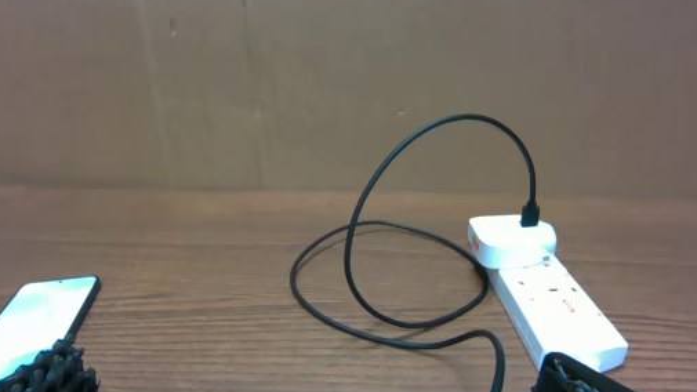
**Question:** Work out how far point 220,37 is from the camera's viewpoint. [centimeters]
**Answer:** 56.9

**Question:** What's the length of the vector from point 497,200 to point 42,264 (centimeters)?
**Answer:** 55.2

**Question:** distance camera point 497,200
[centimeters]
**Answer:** 59.9

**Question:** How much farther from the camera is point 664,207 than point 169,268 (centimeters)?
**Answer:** 11.4

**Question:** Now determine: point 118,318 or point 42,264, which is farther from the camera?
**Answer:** point 42,264

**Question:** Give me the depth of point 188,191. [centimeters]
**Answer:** 64.7

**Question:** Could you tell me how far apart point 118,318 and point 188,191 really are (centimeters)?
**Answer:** 28.9

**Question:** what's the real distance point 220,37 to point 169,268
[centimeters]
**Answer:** 30.1

